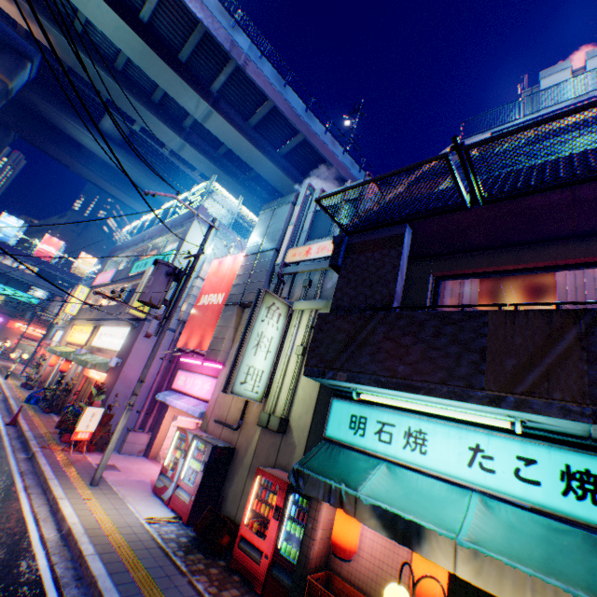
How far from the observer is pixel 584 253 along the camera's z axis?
4.67m

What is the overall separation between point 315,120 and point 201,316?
821 inches

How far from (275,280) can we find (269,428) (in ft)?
18.6

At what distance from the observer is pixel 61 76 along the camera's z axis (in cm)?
2795

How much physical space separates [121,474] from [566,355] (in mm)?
12961

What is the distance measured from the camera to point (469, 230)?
17.5 feet

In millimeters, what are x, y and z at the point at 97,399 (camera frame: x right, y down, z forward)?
(-8765, 4413, 13016)

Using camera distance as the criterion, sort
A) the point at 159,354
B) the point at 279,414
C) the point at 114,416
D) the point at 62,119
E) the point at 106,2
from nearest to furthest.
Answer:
the point at 279,414 → the point at 114,416 → the point at 159,354 → the point at 106,2 → the point at 62,119

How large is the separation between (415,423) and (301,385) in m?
4.62

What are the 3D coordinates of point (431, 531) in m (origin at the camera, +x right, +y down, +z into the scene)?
(1.57, 2.75, 3.53)

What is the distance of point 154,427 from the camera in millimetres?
14281

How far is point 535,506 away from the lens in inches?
140

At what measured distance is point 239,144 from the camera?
25.6 m

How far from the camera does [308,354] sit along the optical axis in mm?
5535

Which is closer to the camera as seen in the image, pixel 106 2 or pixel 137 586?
pixel 137 586

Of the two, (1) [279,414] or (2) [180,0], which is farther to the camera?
(2) [180,0]

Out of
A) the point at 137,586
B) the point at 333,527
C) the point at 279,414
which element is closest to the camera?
the point at 333,527

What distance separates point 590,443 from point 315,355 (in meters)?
3.72

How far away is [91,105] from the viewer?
30.1 metres

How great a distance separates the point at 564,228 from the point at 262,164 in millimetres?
25956

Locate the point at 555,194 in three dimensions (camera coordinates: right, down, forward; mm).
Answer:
(3646, -1475, 4234)

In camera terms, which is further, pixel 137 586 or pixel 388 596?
pixel 137 586

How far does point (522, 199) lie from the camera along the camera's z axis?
4449 millimetres
